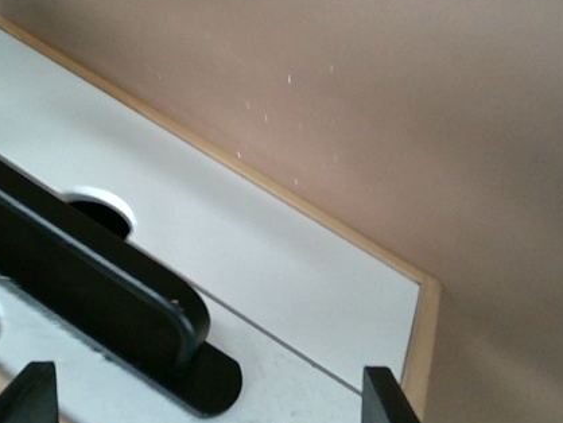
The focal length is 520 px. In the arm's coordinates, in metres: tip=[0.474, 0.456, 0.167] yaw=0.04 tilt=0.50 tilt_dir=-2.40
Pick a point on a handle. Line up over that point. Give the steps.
Handle: pixel (28, 239)
Going straight down, the gripper lands at: (337, 178)
Error right in the image ≈ -0.090 m
Error up in the image ≈ 0.019 m, ignoring height (the point only appears below the landing spot because of the viewpoint)
Image right, in the arm's axes = (cos(yaw), sin(yaw)) = (cos(0.04), sin(0.04)) = (0.999, 0.040)
Image up, in the arm's axes = (-sin(yaw), cos(yaw)) = (-0.040, 0.999)
Move = error right × image right + error up × image up = -0.090 × (0.999, 0.040) + 0.019 × (-0.040, 0.999) = (-0.091, 0.015) m
Goal = tip + move = (0.474, 0.456) + (-0.091, 0.015) = (0.383, 0.471) m
Distance to move = √((-0.091)² + 0.015²) = 0.092 m
Lined up to begin with (within 0.02 m)? 0.092 ≥ 0.02, so no
